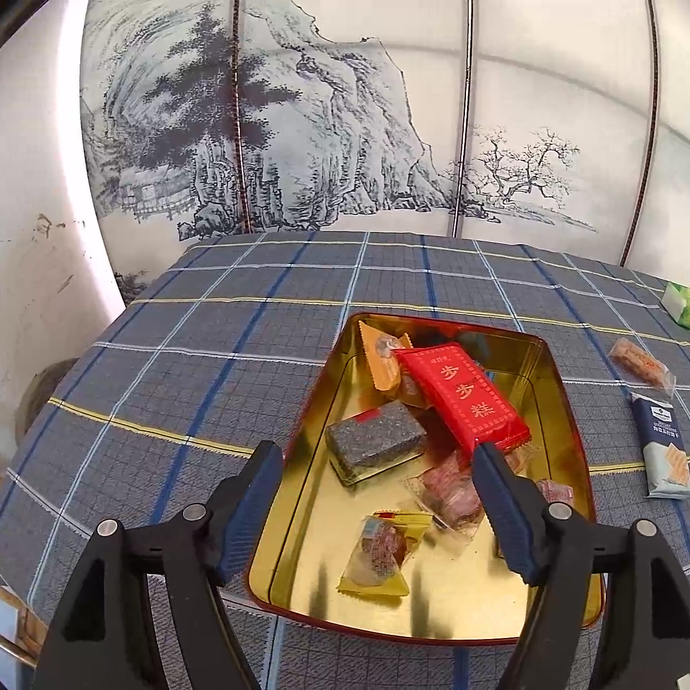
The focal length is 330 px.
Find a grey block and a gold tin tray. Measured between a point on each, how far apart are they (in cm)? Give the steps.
Grey block: at (374, 446), depth ≈ 20.4 cm
Gold tin tray: at (565, 403), depth ≈ 20.8 cm
Offset across the image ≈ 14.0 cm
Depth offset = 20.8 − 20.4 = 0.4 cm
Straight-line distance = √(offset across the image² + depth offset²) = √(14.0² + 0.4²) = 14.0 cm
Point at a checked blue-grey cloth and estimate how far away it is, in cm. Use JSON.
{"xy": [210, 371], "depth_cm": 29.2}
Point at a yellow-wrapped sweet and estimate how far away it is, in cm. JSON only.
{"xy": [380, 552], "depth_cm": 15.3}
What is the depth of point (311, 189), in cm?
65.0
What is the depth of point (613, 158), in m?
0.526
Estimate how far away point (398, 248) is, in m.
0.541
